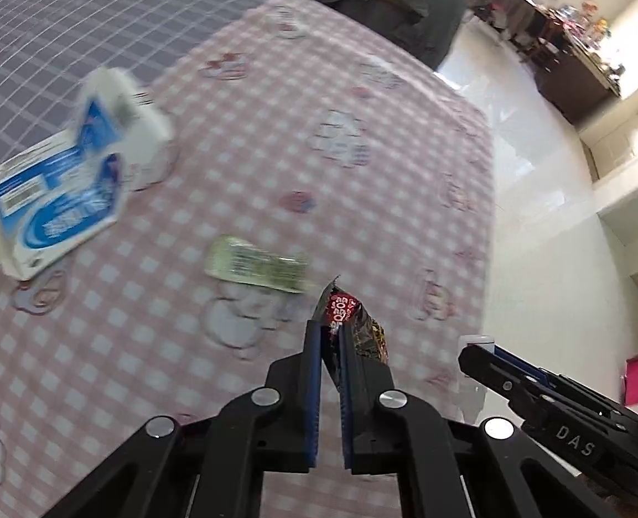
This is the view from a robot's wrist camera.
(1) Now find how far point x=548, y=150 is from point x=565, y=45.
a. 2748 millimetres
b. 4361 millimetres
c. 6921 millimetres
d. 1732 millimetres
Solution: d
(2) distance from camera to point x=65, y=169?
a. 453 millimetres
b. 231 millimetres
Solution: b
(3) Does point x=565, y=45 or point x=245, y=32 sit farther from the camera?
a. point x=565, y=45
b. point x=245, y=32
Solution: a
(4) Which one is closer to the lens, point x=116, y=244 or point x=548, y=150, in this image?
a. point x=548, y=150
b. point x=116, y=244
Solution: b
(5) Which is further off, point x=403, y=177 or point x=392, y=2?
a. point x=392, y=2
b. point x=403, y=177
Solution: a
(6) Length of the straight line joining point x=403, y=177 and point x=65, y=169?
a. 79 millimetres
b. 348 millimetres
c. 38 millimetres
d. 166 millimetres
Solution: b
